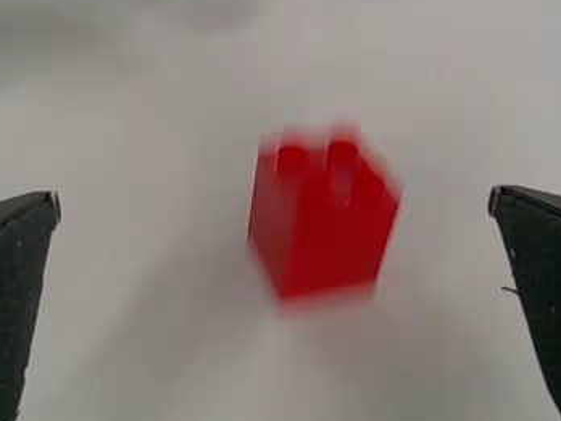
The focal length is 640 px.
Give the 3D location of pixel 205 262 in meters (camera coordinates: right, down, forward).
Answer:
(-0.024, 0.016, 0.201)

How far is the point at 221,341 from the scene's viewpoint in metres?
0.180

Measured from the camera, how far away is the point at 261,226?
20.0 cm

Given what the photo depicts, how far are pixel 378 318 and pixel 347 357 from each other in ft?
0.060

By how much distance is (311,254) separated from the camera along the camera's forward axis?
0.183 meters

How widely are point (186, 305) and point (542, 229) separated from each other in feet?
0.389

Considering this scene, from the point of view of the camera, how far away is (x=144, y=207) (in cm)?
21.6

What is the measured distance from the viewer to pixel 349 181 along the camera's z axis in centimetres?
17.9

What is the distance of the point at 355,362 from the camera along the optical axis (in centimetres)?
18.0

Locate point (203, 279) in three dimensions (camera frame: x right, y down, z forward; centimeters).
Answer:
(-2.4, 2.1, 19.6)

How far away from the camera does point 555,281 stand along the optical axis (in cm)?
8.8

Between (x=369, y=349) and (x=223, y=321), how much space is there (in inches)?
1.66

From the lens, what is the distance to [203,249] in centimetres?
20.5

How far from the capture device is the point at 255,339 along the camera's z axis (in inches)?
7.16

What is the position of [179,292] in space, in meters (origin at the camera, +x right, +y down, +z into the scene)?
(-0.030, 0.024, 0.191)
